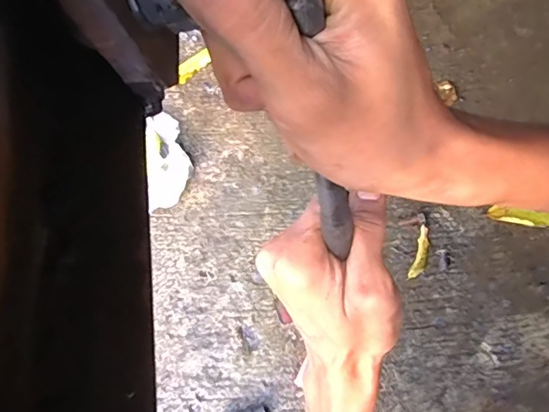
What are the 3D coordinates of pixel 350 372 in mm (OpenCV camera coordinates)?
(44, 94, 281)

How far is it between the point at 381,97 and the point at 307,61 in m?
0.029

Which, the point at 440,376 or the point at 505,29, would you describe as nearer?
the point at 440,376

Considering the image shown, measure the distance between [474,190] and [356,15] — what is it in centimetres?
8.4

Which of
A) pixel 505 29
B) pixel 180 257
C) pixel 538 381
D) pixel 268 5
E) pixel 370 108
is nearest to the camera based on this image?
pixel 268 5

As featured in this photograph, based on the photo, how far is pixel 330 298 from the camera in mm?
256

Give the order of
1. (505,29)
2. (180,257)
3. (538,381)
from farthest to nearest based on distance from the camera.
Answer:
(505,29)
(180,257)
(538,381)

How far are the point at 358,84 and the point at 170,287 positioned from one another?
62.5cm

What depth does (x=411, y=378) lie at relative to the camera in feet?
2.107

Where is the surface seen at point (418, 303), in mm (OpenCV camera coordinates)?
(203, 136, 674)

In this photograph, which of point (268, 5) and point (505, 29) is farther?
point (505, 29)

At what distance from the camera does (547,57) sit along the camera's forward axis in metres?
0.817

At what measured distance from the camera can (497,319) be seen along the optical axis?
66.1 centimetres

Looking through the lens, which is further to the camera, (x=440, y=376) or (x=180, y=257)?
(x=180, y=257)

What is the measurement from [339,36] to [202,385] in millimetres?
608

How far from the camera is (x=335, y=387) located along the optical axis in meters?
0.284

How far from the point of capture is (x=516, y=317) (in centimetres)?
65.7

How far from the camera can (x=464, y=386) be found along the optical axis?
0.632 metres

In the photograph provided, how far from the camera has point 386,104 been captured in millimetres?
151

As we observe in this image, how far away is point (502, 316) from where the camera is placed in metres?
0.661

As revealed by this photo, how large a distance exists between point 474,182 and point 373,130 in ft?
0.186

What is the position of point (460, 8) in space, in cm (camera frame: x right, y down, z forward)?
(36.2, -38.3, 87.8)

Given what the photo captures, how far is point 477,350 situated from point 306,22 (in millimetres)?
623
